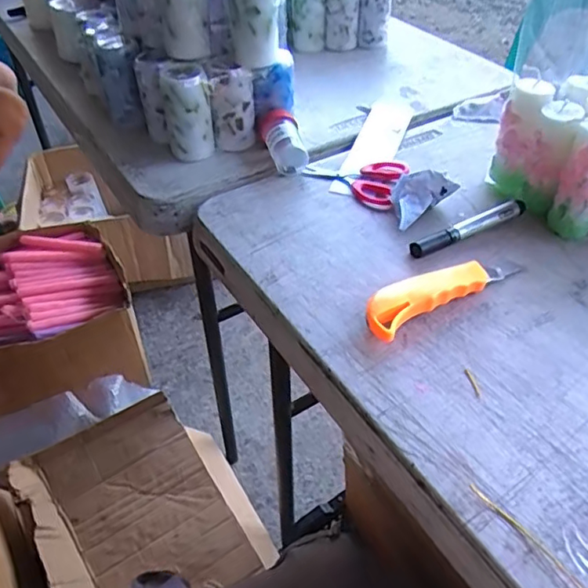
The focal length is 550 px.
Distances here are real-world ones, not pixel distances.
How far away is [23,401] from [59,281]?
0.816ft

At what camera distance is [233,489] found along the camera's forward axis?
0.978 metres

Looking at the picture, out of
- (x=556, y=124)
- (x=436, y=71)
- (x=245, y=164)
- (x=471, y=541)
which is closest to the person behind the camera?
(x=471, y=541)

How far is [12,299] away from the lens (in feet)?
3.686

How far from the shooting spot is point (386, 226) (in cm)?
55.5

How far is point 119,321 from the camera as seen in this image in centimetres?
107.2

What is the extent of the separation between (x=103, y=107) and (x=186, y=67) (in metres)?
0.180

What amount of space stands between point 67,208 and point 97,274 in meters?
0.461

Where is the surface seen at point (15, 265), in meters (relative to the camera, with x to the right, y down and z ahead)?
(-0.601, -0.062, 1.194)

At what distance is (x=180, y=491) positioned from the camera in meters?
0.890

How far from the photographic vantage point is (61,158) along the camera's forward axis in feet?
5.163

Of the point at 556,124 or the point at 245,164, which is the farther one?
the point at 245,164

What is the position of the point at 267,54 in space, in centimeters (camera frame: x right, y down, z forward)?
(-2.9, -26.3, 60.9)

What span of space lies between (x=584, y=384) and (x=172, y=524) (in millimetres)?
659

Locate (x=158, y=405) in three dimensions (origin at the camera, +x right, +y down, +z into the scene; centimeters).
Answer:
(-23.9, 19.7, 97.8)

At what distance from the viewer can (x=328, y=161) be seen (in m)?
0.647

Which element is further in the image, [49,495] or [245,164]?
[49,495]

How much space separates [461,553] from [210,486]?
2.003 feet

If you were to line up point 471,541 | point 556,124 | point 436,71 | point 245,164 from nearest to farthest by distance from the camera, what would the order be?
point 471,541, point 556,124, point 245,164, point 436,71

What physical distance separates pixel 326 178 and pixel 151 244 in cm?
87.7

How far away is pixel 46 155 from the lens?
1.548 metres

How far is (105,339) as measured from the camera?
3.567 ft

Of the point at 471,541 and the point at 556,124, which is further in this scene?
the point at 556,124
